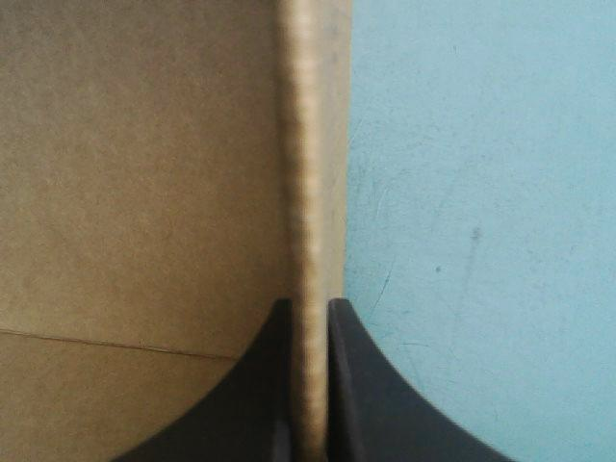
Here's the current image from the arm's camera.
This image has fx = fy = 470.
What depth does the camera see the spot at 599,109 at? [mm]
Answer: 366
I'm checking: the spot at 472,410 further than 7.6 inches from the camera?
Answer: Yes
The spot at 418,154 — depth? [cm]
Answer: 36.0
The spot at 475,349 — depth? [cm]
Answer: 33.4
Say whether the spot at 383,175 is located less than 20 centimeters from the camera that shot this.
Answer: No
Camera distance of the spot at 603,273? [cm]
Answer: 34.3
